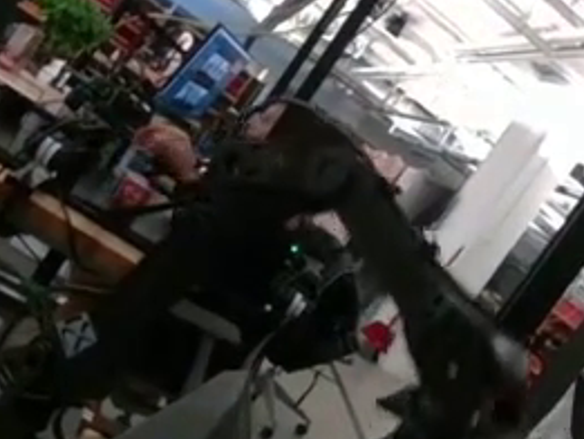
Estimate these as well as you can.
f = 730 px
* **the spot at pixel (240, 14) depth (from camera):** 5198 mm
* **the spot at pixel (106, 346) range from camera:** 658 mm
* **direct distance the spot at pixel (240, 14)–the spot at pixel (135, 231):** 3788 mm
* **camera-nearest of the spot at pixel (137, 314) and the spot at pixel (66, 10):** the spot at pixel (137, 314)
* **measured depth of the spot at pixel (448, 285):** 489 mm
* **nearer of the spot at pixel (224, 220) and the spot at pixel (135, 231):** the spot at pixel (224, 220)
